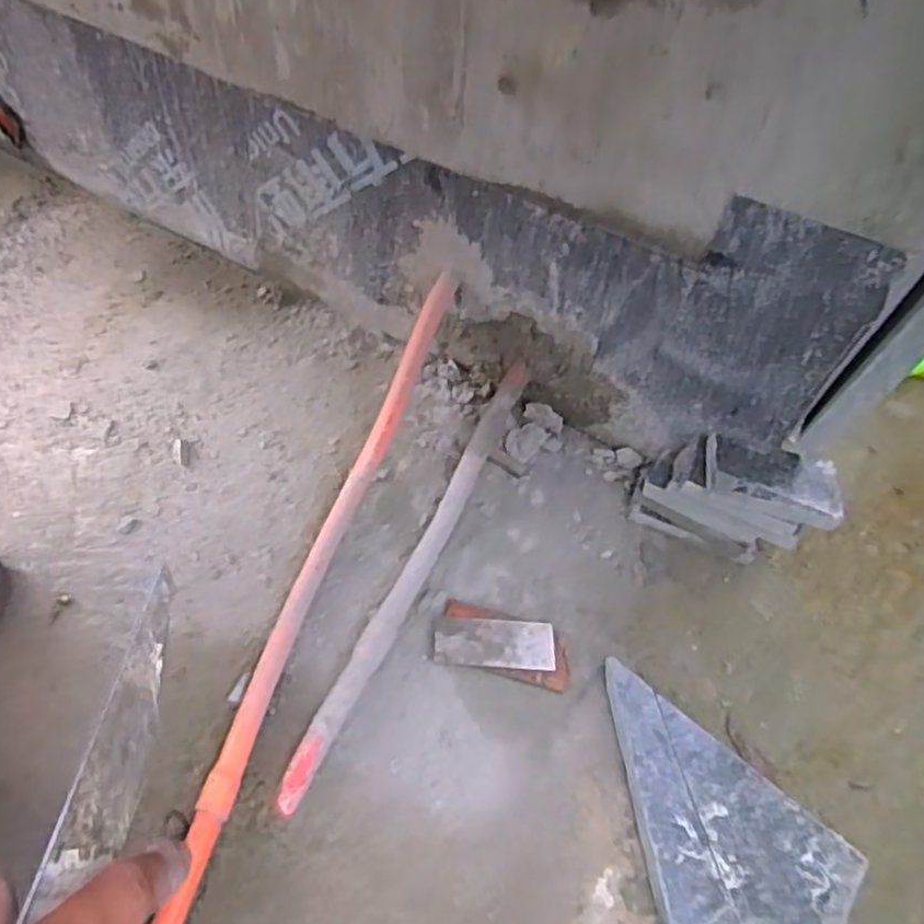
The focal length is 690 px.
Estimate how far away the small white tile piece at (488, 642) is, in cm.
58.6
